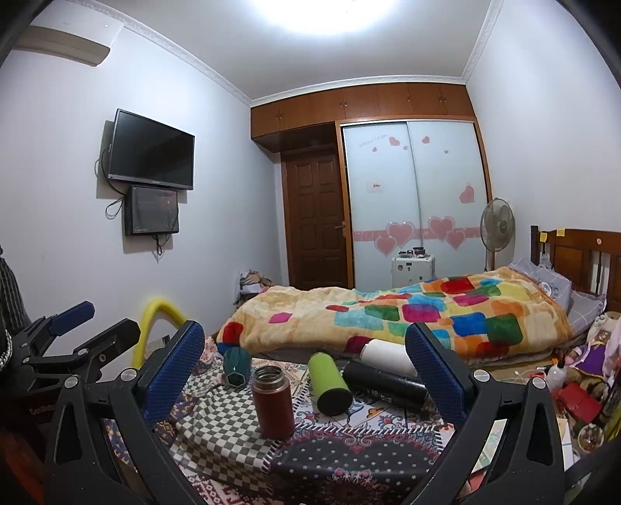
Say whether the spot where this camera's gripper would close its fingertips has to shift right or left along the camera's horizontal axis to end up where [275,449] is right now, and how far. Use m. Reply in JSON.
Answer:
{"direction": "left", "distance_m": 0.046}

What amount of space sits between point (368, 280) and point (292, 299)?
1.428 metres

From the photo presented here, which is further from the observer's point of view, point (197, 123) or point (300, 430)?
point (197, 123)

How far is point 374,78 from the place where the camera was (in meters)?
1.970

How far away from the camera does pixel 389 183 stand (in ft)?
7.163

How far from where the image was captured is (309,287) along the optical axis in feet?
10.503

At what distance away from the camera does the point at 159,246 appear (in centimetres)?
135.1

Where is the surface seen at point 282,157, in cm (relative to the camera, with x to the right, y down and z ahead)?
(-30.2, -137.6, 311.4)

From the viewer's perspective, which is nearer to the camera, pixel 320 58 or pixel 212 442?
pixel 212 442

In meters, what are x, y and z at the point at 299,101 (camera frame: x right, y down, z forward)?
(-0.059, -1.763, 2.296)

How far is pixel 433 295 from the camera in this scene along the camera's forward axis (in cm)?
103.6

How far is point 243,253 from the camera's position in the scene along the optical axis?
2.369m

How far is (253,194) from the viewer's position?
102.44 inches

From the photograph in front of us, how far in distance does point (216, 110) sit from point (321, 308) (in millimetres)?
2057

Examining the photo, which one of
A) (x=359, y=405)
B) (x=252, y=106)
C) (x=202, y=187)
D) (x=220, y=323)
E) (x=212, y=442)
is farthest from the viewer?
(x=252, y=106)

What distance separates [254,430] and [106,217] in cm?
129.4

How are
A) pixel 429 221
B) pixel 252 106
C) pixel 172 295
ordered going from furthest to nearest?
pixel 252 106
pixel 429 221
pixel 172 295

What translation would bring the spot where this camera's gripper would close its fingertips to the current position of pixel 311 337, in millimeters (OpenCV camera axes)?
(22, 232, 646)

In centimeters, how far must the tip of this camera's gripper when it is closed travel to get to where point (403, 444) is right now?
32.4

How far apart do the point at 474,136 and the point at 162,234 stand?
292.3 centimetres

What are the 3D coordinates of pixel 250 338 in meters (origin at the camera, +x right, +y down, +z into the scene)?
(-0.210, 0.319, 0.894)

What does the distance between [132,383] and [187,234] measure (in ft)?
5.748

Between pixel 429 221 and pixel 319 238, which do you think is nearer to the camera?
pixel 429 221

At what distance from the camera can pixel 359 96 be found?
6.867ft

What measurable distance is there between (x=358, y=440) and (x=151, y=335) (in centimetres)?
142.0

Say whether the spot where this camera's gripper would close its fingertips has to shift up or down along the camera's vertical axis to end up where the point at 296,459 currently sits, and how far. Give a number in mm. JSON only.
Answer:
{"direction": "down", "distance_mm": 262}

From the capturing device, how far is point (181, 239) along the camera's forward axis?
1.556 m
